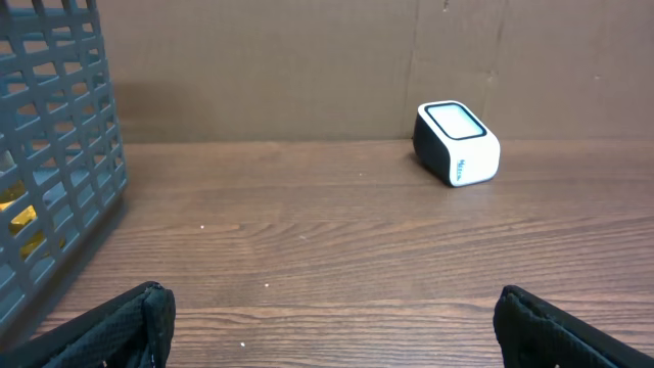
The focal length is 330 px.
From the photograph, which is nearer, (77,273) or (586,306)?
(586,306)

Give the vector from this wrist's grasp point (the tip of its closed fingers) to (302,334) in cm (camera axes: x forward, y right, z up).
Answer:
(18.1, -2.0, -9.2)

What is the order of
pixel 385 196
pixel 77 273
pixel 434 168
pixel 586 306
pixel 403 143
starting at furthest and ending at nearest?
pixel 403 143 > pixel 434 168 > pixel 385 196 > pixel 77 273 > pixel 586 306

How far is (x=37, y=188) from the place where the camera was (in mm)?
254

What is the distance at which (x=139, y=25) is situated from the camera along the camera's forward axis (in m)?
0.535

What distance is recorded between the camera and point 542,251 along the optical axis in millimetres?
361

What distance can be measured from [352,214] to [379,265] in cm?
9.4

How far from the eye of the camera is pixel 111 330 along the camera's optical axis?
2.87 inches

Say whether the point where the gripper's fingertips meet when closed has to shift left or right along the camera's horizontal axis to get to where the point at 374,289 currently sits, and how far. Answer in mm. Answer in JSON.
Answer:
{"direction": "right", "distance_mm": 45}

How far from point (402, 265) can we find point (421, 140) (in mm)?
239

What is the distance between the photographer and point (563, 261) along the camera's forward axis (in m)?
0.349

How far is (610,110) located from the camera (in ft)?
2.035

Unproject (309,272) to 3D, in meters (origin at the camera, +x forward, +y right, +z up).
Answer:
(0.338, -0.019, -0.089)

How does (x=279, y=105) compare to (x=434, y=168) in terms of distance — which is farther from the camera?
(x=279, y=105)

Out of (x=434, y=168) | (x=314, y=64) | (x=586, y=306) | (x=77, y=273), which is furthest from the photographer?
(x=314, y=64)

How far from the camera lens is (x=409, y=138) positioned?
636mm

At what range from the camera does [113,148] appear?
1.242 feet

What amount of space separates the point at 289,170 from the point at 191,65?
255 millimetres

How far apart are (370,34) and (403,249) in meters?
0.369

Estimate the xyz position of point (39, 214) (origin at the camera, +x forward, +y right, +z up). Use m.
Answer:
(0.258, -0.227, -0.023)

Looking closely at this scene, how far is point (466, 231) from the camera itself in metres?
0.393

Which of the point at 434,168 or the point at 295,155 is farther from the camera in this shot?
the point at 295,155

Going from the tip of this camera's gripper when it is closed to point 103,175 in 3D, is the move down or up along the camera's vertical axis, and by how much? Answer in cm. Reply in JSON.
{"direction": "up", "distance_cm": 4.4}

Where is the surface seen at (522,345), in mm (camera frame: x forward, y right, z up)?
(82, 48, -40)

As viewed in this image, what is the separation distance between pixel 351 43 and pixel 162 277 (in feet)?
1.468

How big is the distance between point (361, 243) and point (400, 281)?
0.215ft

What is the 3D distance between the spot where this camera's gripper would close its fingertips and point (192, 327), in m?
0.235
